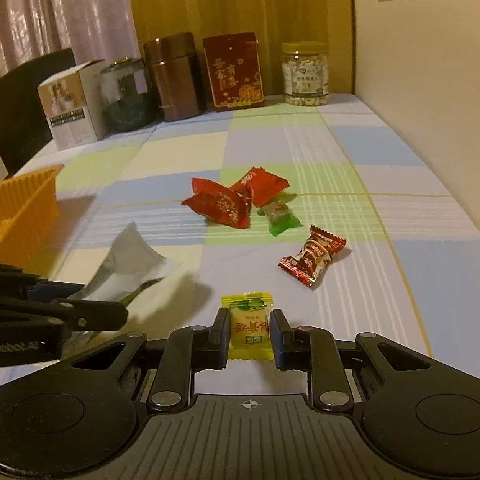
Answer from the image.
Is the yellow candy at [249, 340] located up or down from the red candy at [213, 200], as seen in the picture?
down
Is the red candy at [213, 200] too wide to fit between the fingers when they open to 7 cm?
No.
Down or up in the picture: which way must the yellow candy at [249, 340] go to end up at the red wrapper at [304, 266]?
up
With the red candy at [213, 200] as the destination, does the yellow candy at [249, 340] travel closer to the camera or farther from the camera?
farther
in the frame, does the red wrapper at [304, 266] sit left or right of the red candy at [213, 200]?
right
